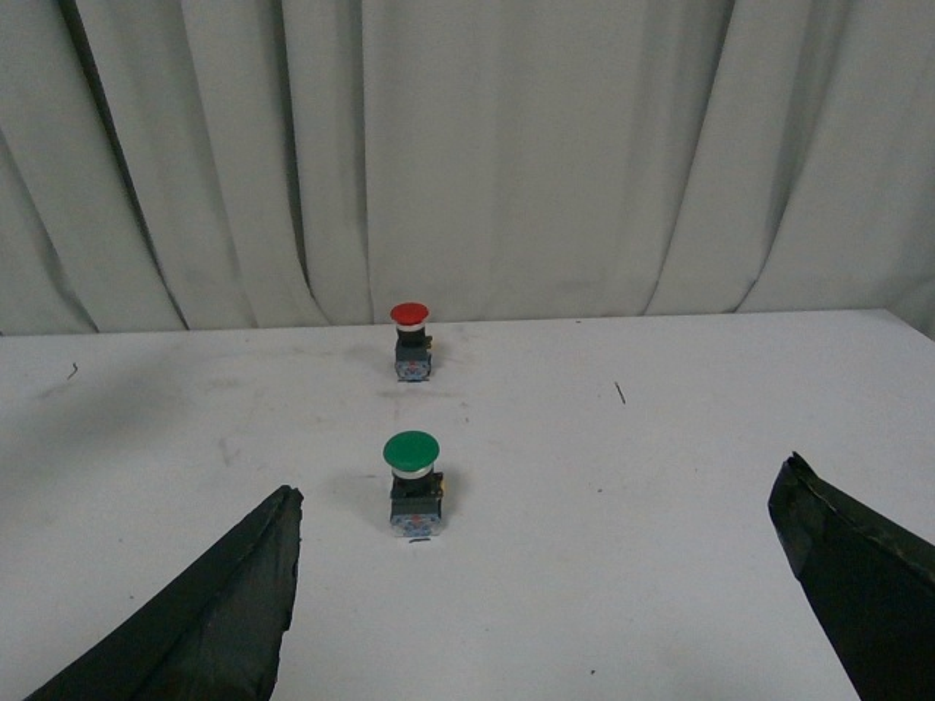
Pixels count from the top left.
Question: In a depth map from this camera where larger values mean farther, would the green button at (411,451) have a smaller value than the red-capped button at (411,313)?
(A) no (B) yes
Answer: (B) yes

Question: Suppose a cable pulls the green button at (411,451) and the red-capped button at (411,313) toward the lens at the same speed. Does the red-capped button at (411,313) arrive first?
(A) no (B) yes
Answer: (A) no

